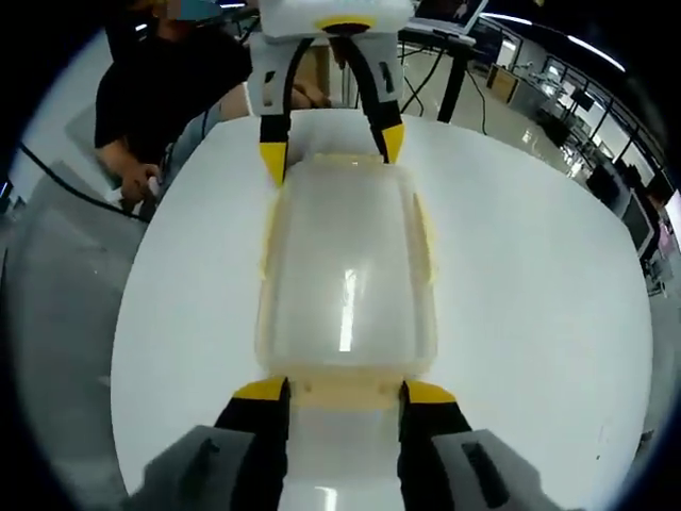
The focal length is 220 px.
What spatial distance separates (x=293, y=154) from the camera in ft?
0.680

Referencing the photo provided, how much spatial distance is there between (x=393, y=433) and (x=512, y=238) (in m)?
0.197

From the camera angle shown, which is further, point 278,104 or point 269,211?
point 269,211

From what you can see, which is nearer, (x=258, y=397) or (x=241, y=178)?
(x=258, y=397)

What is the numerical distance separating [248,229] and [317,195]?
6.3 centimetres

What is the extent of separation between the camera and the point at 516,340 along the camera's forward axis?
13.2cm

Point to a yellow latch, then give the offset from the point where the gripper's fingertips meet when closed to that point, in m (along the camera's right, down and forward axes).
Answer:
(342, 392), offset (-0.011, 0.010, -0.018)

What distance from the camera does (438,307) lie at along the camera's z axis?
14.3cm

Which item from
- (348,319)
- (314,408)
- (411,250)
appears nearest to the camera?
(314,408)

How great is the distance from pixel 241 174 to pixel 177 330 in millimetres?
159

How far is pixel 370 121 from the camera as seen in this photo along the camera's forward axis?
0.151 meters

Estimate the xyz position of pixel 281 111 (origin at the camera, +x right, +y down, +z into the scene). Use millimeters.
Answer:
(-43, -115, 125)

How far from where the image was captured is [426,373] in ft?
0.410

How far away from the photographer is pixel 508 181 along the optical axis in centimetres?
20.6

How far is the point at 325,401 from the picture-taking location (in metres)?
0.109

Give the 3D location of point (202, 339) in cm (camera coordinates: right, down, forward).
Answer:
(-9.8, 4.7, 13.1)

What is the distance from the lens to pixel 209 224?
17.0 centimetres

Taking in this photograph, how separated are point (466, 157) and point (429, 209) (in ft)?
0.406
